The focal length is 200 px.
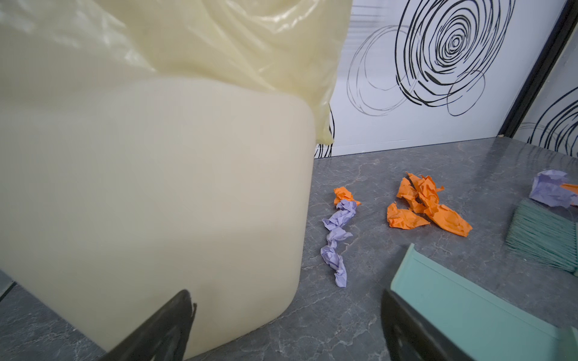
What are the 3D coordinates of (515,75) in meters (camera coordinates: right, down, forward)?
(0.668, -0.296, 0.589)

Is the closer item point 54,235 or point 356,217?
point 54,235

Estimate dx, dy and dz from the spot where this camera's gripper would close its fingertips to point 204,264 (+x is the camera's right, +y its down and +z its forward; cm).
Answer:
(-4.9, -0.5, 2.7)

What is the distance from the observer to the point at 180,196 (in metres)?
0.093

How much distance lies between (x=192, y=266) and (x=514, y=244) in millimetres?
415

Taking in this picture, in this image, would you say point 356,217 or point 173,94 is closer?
point 173,94

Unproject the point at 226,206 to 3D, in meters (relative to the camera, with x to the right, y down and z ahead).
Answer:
(-0.032, 0.011, 0.107)

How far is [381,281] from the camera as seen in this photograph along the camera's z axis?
24.2 cm

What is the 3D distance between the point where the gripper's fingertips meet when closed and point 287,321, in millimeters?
139

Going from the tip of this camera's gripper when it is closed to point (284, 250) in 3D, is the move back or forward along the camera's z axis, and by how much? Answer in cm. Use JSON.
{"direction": "forward", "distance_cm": 6.1}

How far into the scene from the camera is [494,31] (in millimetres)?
513

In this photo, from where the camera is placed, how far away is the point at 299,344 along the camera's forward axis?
0.624 feet

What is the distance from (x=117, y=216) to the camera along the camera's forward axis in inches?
3.39

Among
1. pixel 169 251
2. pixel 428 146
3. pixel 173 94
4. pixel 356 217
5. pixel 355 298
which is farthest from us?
pixel 428 146

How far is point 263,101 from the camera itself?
88mm

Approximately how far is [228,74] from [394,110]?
0.600m

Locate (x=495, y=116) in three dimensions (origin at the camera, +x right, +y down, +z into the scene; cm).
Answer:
(66.4, -20.0, 64.2)

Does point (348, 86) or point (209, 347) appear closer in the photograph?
point (209, 347)

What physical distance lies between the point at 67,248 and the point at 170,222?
4.1 cm

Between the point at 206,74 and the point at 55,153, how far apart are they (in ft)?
0.178

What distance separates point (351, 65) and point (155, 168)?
52.2 cm

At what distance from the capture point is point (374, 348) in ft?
0.612

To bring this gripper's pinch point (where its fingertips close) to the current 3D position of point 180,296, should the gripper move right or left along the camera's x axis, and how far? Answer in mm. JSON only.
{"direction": "left", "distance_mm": 45}

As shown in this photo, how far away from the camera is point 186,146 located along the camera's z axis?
8.2cm

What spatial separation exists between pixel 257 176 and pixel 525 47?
0.875 meters

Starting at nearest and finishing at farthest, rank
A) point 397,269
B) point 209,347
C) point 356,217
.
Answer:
point 209,347 < point 397,269 < point 356,217

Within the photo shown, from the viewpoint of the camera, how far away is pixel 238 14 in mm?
69
